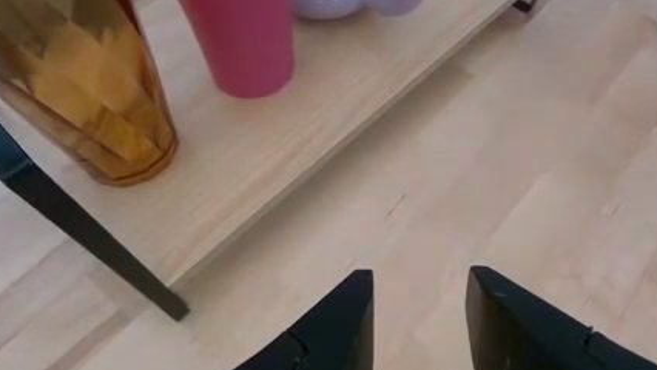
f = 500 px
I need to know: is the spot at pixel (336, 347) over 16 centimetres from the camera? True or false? False.
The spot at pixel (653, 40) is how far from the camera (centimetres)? 44.5 centimetres, roughly.
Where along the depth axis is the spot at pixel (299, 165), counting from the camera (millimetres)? Its depth is about 327 millimetres.
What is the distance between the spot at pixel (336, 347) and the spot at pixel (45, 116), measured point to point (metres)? Best guess: 0.227 metres.
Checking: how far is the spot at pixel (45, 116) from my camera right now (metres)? Estimated at 0.247 metres.
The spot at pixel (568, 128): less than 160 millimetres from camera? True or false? False.
